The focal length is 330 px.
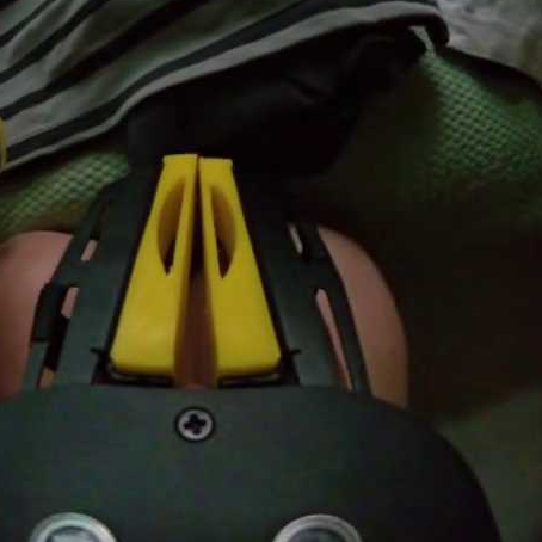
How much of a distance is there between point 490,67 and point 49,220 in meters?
0.379

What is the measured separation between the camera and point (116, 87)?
0.184 m

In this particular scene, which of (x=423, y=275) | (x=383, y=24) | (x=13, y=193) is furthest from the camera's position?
(x=423, y=275)

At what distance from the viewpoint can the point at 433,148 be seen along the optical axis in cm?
22.5

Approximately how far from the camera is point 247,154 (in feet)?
0.620

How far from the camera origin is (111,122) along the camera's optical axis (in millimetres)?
191

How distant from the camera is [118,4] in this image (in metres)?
0.157

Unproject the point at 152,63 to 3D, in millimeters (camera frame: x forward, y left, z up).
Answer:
(173, 73, 129)

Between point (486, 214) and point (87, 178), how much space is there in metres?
0.320

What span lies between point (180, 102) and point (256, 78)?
47 mm

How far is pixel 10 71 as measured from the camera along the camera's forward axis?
0.190 m

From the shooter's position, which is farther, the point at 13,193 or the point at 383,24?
the point at 13,193

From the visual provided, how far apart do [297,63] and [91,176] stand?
0.534 ft

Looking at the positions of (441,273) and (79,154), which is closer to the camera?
(79,154)

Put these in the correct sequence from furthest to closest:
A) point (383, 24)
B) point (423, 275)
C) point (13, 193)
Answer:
point (423, 275)
point (13, 193)
point (383, 24)

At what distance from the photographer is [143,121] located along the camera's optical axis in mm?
180

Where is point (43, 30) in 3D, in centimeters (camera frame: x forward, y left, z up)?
(17.8, 18.4, 18.7)

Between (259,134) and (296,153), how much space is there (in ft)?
0.097

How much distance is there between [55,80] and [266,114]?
6.85 inches

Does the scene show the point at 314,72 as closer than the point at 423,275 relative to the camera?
Yes

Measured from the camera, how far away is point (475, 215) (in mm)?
254

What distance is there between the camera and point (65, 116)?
0.194m

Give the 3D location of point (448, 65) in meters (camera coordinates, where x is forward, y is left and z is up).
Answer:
(0.212, -0.148, 0.147)
